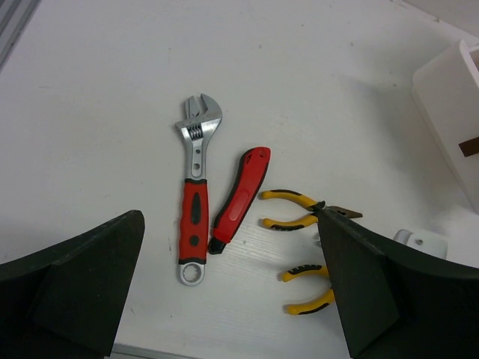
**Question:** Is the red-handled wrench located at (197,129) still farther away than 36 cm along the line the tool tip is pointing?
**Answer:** no

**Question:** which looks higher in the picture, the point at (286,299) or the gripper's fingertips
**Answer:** the gripper's fingertips

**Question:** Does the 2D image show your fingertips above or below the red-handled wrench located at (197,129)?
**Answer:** below

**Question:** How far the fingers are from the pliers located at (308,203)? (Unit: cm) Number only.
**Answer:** 28.3

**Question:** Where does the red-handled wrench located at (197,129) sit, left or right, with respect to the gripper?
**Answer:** left

